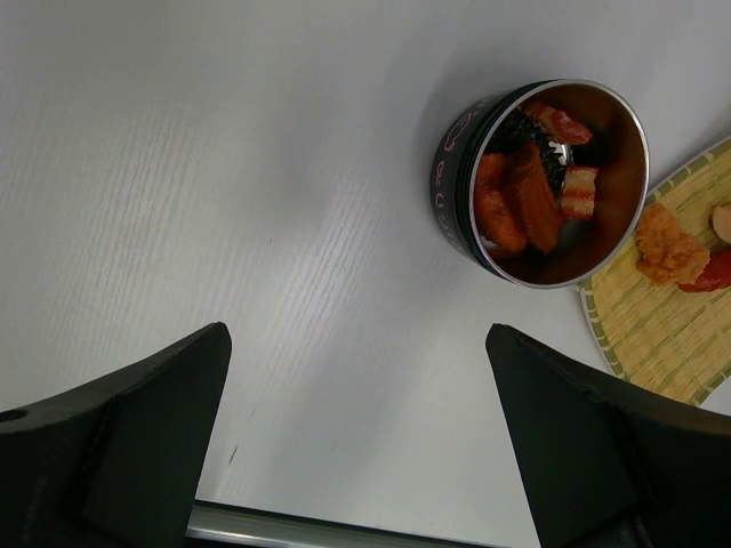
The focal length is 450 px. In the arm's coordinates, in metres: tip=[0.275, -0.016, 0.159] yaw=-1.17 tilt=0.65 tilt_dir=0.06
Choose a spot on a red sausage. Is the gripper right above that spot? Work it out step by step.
Red sausage: pixel (712, 280)
Going straight down, the gripper lands at: (305, 250)
Offset right in the picture ≈ 0.316 m
Offset up in the picture ≈ -0.029 m
Picture right, in the arm's axes = (cos(yaw), sin(yaw)) = (cos(-1.17), sin(-1.17)) = (0.390, -0.921)
Picture up, in the arm's axes = (-sin(yaw), cos(yaw)) = (0.921, 0.390)
Move = offset right · picture right + offset up · picture up = 0.316 · (0.390, -0.921) + (-0.029) · (0.921, 0.390) = (0.097, -0.302) m
Goal = tip + move = (0.275, -0.016) + (0.097, -0.302) = (0.372, -0.318) m
Length of the move = √(0.097² + (-0.302)²) = 0.317 m
Lined up (within 0.02 m)? 0.317 ≥ 0.02, so no
